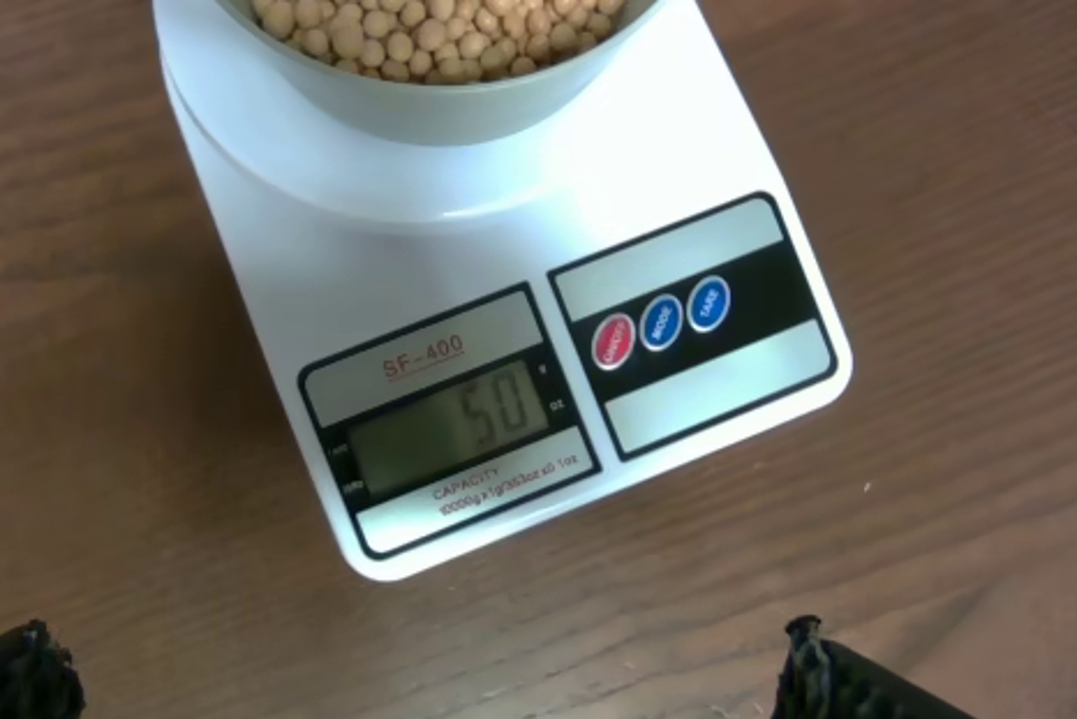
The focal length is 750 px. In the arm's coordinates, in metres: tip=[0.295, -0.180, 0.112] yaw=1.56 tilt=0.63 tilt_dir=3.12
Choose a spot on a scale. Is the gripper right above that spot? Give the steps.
Scale: at (541, 308)
Going straight down, the gripper lands at: (422, 611)
Offset right in the image ≈ 0.032 m
Offset up in the image ≈ 0.082 m
Image right, in the arm's axes = (cos(yaw), sin(yaw)) = (cos(1.56), sin(1.56)) = (0.011, 1.000)
Image up, in the arm's axes = (-sin(yaw), cos(yaw)) = (-1.000, 0.011)
Move = offset right · image right + offset up · image up = 0.032 · (0.011, 1.000) + 0.082 · (-1.000, 0.011) = (-0.082, 0.033) m
New position = tip + move = (0.295, -0.180) + (-0.082, 0.033) = (0.213, -0.147) m
Distance to move = √((-0.082)² + 0.033²) = 0.088 m
Lined up (within 0.02 m)? 0.088 ≥ 0.02, so no
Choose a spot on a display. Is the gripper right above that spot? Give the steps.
Display: at (474, 417)
Going straight down, the gripper lands at: (422, 611)
Offset right in the image ≈ 0.013 m
Offset up in the image ≈ 0.052 m
Image right, in the arm's axes = (cos(yaw), sin(yaw)) = (cos(1.56), sin(1.56)) = (0.011, 1.000)
Image up, in the arm's axes = (-sin(yaw), cos(yaw)) = (-1.000, 0.011)
Move = offset right · image right + offset up · image up = 0.013 · (0.011, 1.000) + 0.052 · (-1.000, 0.011) = (-0.052, 0.014) m
New position = tip + move = (0.295, -0.180) + (-0.052, 0.014) = (0.243, -0.166) m
Distance to move = √((-0.052)² + 0.014²) = 0.054 m
Lined up (within 0.02 m)? 0.054 ≥ 0.02, so no
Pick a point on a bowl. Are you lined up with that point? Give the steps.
Bowl: at (412, 114)
Going straight down, the gripper lands at: (422, 611)
Offset right in the image ≈ -0.003 m
Offset up in the image ≈ 0.114 m
Image right, in the arm's axes = (cos(yaw), sin(yaw)) = (cos(1.56), sin(1.56)) = (0.011, 1.000)
Image up, in the arm's axes = (-sin(yaw), cos(yaw)) = (-1.000, 0.011)
Move = offset right · image right + offset up · image up = -0.003 · (0.011, 1.000) + 0.114 · (-1.000, 0.011) = (-0.114, -0.002) m
New position = tip + move = (0.295, -0.180) + (-0.114, -0.002) = (0.181, -0.182) m
Distance to move = √((-0.114)² + (-0.002)²) = 0.114 m
Lined up (within 0.02 m)? 0.114 ≥ 0.02, so no
